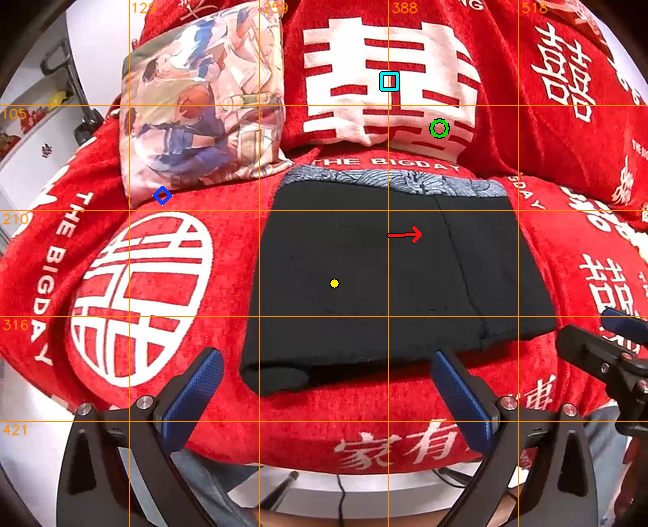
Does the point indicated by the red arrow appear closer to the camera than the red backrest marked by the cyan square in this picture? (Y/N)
Y

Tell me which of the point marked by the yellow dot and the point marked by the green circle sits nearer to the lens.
The point marked by the yellow dot

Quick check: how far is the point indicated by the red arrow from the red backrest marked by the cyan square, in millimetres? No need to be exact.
357 millimeters

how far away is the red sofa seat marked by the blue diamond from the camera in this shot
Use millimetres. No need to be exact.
398 millimeters

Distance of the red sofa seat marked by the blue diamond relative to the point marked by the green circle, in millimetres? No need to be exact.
558 millimeters

